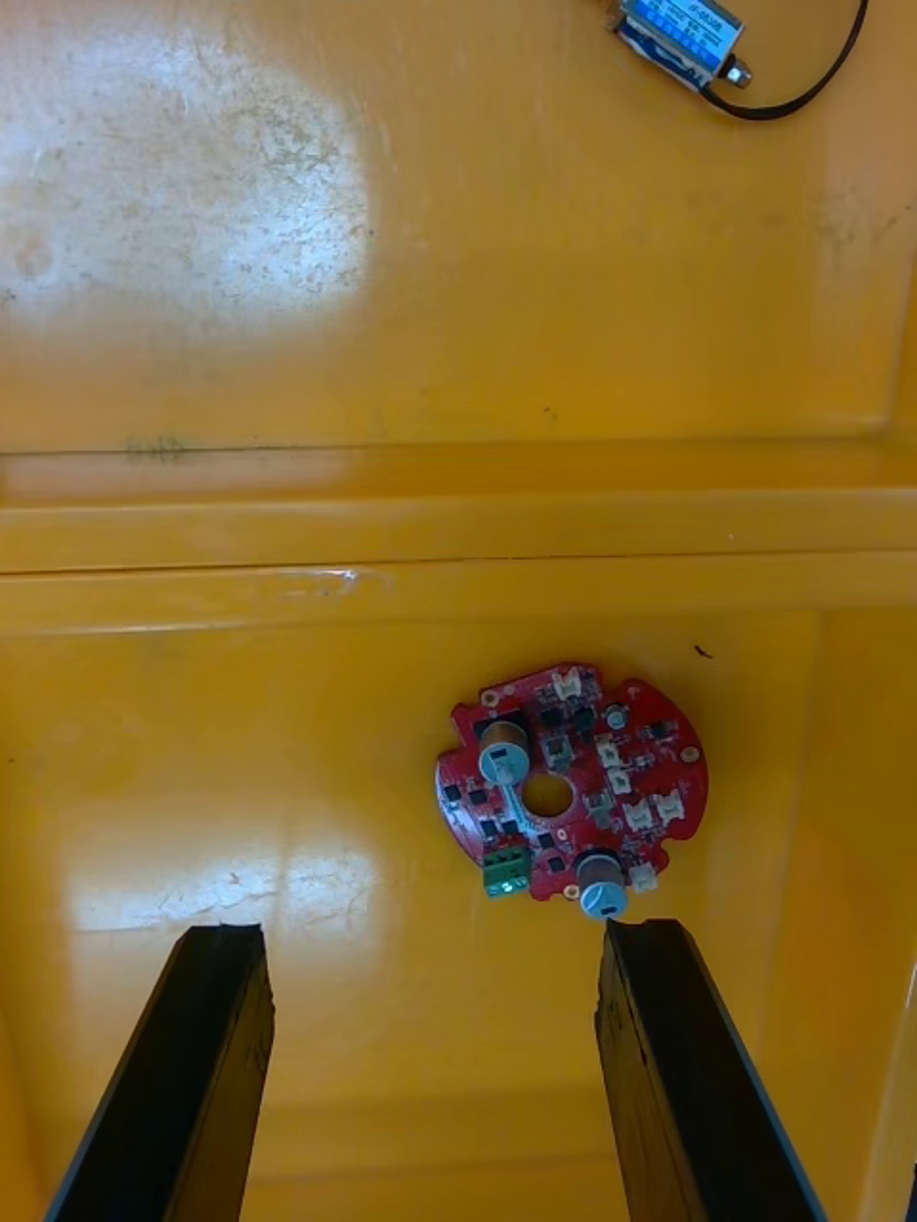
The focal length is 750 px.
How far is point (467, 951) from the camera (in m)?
0.286
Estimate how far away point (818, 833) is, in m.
0.262
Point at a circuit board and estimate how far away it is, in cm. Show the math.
Location: (533, 783)
Endpoints: (439, 797), (706, 764)
Apparent size = √((706 − 439)² + (797 − 764)²) = 269 px
Real size ≈ 9.2 cm
Distance from the camera = focal length × real size / apparent size = 750 × 9.2 / 269 = 25.7 cm
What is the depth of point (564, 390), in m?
0.228
